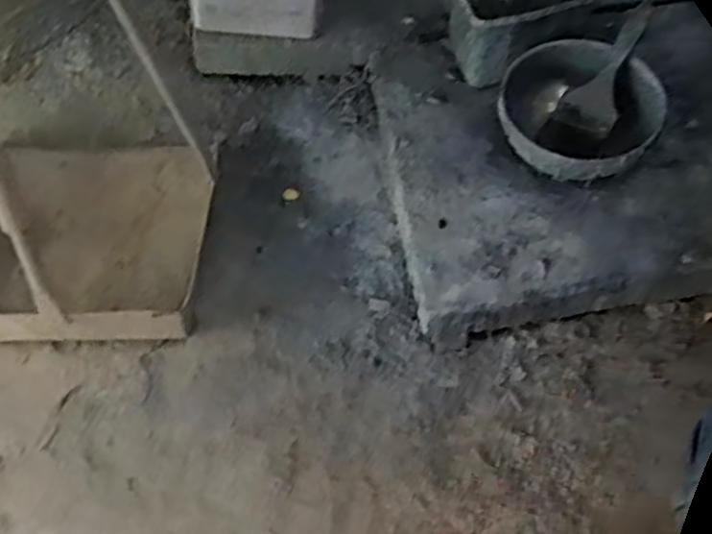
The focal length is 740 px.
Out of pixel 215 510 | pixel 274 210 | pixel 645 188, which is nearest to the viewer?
pixel 215 510

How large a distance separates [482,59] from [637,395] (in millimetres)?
407

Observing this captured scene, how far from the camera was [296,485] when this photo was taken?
2.429 feet

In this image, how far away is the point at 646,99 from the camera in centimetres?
79.8

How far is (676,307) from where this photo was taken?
2.607 feet

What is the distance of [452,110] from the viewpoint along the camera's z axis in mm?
888

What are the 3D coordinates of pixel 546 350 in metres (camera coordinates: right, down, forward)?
(0.206, 0.090, 0.797)

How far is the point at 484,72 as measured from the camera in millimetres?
858

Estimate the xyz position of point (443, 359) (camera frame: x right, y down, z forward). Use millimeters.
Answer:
(95, 101, 801)

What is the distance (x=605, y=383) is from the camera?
77.7 centimetres

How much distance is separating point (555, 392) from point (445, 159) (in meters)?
0.285

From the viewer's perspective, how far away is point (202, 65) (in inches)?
38.44

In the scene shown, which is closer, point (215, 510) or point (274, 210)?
point (215, 510)

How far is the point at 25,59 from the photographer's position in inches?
36.88

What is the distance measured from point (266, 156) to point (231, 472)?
401mm

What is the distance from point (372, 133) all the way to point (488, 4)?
21.4cm

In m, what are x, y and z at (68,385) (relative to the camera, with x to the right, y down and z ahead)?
(-0.308, 0.127, 0.790)

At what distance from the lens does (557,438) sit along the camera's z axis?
76.1cm

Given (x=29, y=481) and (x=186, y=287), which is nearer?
(x=29, y=481)

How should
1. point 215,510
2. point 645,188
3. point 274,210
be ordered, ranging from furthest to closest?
point 274,210 > point 645,188 > point 215,510

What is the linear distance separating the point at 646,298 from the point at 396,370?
0.915 feet

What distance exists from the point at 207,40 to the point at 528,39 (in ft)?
1.324
